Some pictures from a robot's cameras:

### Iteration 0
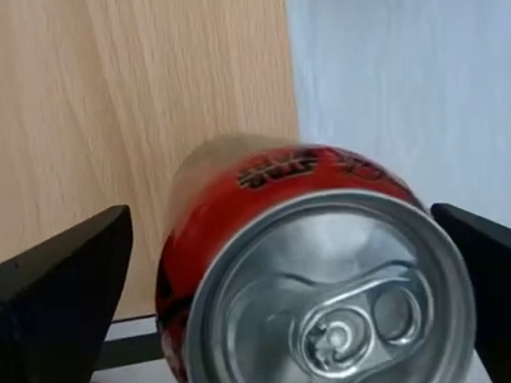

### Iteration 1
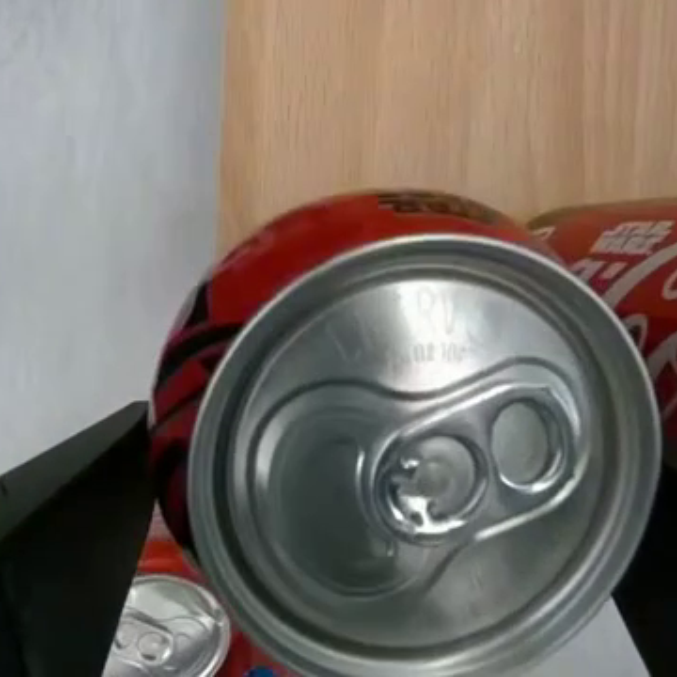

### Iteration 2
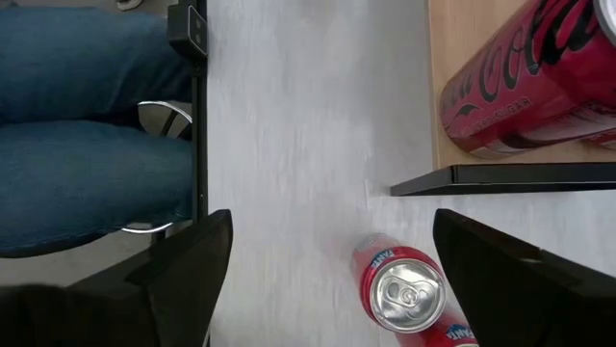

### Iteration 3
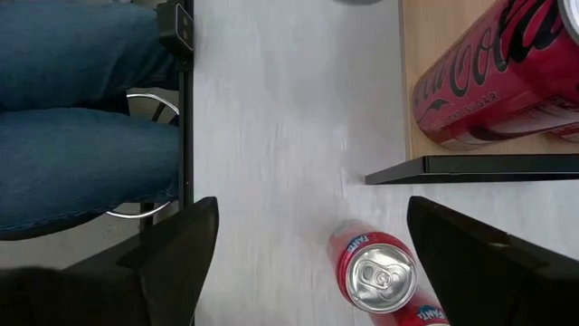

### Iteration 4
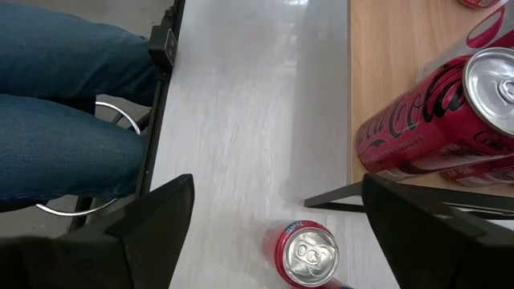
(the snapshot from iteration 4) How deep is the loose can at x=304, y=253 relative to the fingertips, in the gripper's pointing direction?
95 millimetres
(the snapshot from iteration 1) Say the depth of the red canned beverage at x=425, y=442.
73 millimetres
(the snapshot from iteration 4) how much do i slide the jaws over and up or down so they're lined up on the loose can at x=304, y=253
35 millimetres right, then 124 millimetres down
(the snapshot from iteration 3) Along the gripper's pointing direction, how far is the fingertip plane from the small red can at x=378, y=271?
86 millimetres
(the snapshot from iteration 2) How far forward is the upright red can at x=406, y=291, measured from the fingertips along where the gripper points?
85 millimetres
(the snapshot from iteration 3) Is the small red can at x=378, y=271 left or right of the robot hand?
right
